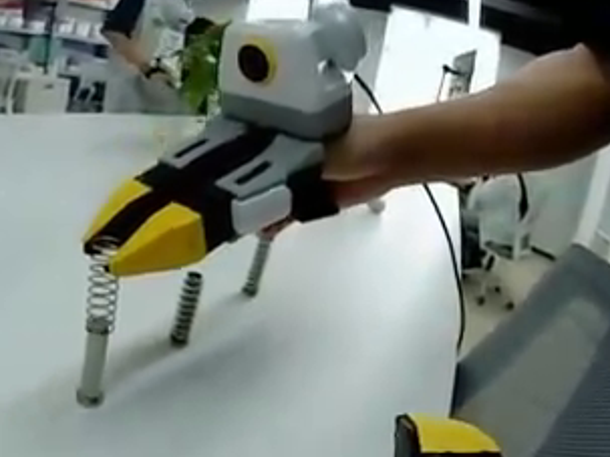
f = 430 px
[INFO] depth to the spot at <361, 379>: 12.9 in.
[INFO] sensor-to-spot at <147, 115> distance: 59.0 in.
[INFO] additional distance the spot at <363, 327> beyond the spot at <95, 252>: 8.8 in.
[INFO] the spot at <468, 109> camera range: 11.3 in.
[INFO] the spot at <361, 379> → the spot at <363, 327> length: 3.4 in.
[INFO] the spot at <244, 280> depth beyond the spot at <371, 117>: 5.9 in.
